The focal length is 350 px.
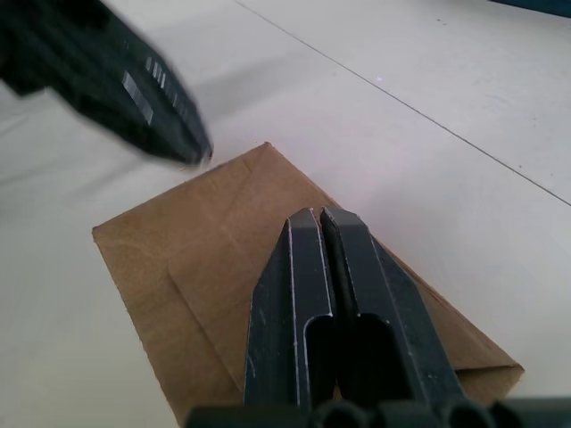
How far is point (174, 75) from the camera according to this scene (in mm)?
113

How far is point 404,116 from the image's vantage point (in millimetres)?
256

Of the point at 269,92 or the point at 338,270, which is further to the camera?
the point at 269,92

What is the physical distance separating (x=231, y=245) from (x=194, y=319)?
2.5cm

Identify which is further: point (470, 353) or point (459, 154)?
point (459, 154)

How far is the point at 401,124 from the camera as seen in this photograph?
0.250 metres

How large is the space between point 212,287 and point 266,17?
1.148 feet

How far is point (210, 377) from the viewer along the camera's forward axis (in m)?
0.087

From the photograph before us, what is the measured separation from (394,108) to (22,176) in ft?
0.851

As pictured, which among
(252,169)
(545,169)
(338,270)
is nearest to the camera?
(338,270)

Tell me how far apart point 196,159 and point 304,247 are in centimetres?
5.8

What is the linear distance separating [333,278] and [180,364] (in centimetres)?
5.1

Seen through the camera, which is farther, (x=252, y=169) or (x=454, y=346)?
(x=252, y=169)

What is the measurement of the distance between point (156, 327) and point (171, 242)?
2.8 centimetres

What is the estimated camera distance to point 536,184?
0.210m

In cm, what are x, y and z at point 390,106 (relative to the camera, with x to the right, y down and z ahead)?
(8.1, -7.9, 26.4)

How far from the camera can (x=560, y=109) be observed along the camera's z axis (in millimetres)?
253

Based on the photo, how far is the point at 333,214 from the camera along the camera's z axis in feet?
0.289

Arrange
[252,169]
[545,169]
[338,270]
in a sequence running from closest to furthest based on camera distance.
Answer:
[338,270] < [252,169] < [545,169]

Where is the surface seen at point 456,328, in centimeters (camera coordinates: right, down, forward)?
(4.3, 3.0, 8.7)

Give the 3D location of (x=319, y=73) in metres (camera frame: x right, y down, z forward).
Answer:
(0.030, -0.117, 0.297)

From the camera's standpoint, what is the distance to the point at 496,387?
0.077 meters

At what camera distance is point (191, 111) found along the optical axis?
0.113 m
